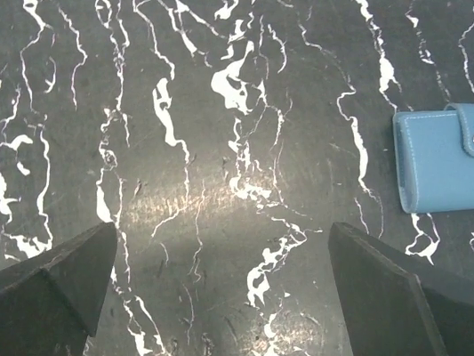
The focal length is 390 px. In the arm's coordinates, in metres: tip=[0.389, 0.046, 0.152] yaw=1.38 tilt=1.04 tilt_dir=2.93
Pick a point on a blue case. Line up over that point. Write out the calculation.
Blue case: pixel (470, 165)
Where the gripper would land: (215, 238)
Error right in the picture: about 0.184 m
Error up in the picture: about 0.050 m
Picture right, in the arm's axes = (cos(yaw), sin(yaw)) = (cos(1.38), sin(1.38)) = (0.190, 0.982)
Picture up, in the arm's axes = (-sin(yaw), cos(yaw)) = (-0.982, 0.190)
Move = error right * picture right + error up * picture up = 0.184 * (0.190, 0.982) + 0.050 * (-0.982, 0.190) = (-0.014, 0.190) m
Goal = tip + move = (0.389, 0.046) + (-0.014, 0.190) = (0.375, 0.236) m
Distance to move = sqrt((-0.014)^2 + 0.190^2) = 0.191 m
Lined up to begin with (within 0.02 m)? 0.191 >= 0.02, so no
